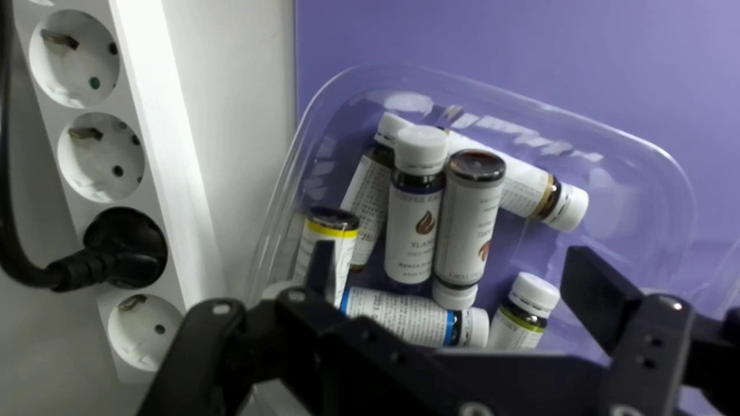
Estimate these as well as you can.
**To bring the black plug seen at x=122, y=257 toward the white-capped bottle seen at x=476, y=168, should the gripper drag it leftward in the image?**
no

**After a quarter turn clockwise of the image, which of the black plug or the white-capped bottle seen at x=476, y=168 lies closer to the right edge?**
the white-capped bottle

**If I nudge the black plug closer to the white-capped bottle seen at x=476, y=168, which way does it travel in the photo, left or right?**
right

**If you convert top-origin pixel y to y-up coordinates using y' = height - y, which has the larger y', the white-capped bottle seen at x=476, y=168 or the black plug?**
the white-capped bottle

